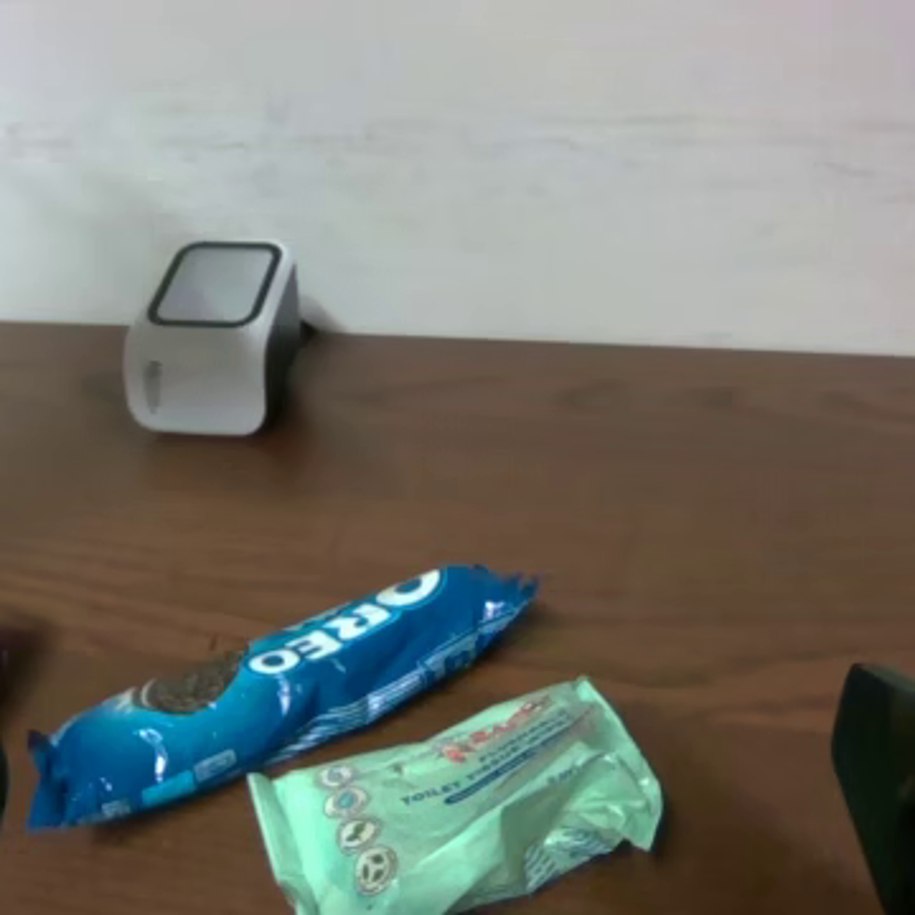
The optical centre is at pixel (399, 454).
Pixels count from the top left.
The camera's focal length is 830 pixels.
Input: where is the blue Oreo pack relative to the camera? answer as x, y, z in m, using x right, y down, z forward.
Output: -0.069, 0.091, 0.269
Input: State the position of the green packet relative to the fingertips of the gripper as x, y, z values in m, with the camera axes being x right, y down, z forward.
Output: 0.008, 0.072, 0.140
